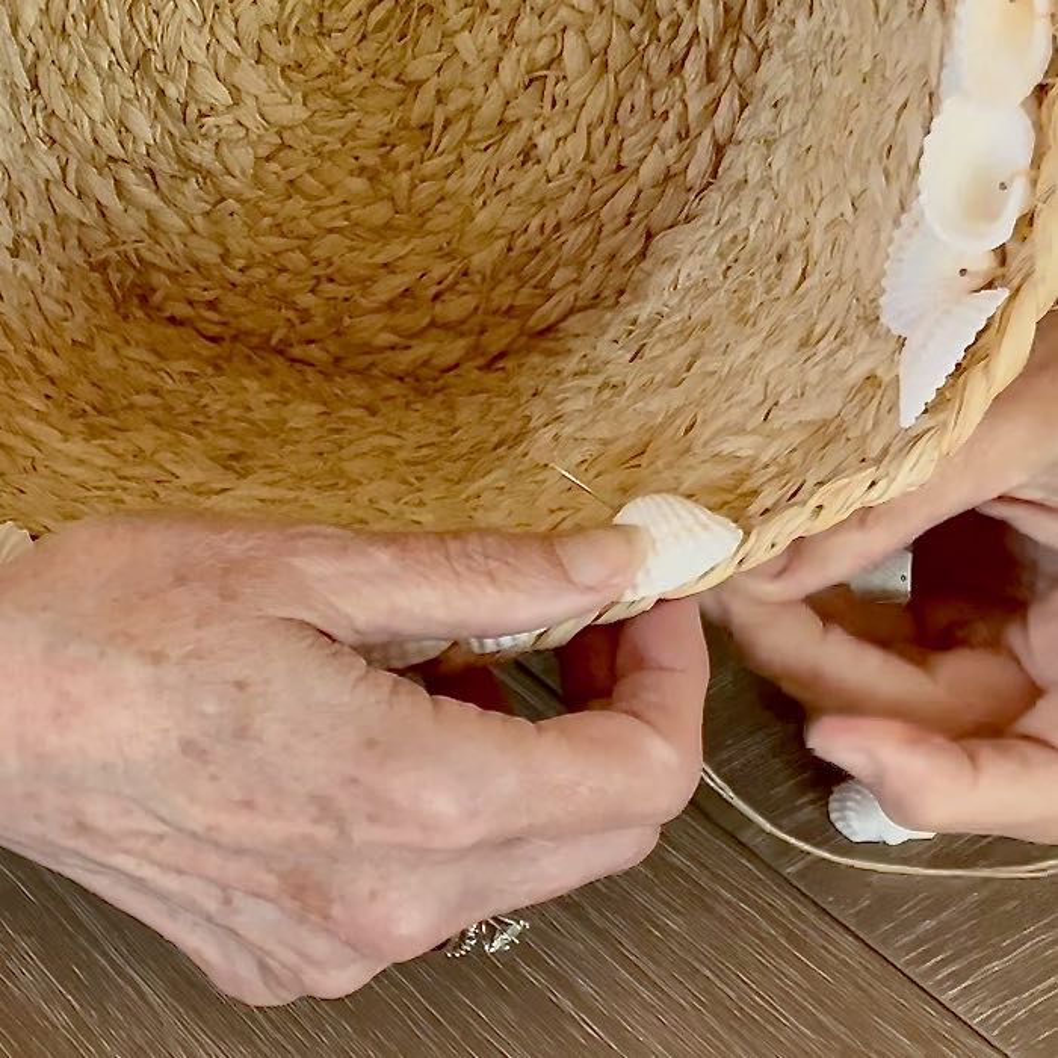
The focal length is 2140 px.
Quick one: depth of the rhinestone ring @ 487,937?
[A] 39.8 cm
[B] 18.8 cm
[A] 39.8 cm
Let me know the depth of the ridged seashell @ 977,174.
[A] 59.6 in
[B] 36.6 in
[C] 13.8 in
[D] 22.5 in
[C] 13.8 in
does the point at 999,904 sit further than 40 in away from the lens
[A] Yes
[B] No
[B] No
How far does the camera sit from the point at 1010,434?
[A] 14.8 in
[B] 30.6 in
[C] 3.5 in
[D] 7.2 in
[A] 14.8 in
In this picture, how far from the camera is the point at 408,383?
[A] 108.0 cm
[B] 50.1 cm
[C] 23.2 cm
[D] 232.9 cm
[B] 50.1 cm
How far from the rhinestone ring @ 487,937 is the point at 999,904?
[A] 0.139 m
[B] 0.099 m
[B] 0.099 m
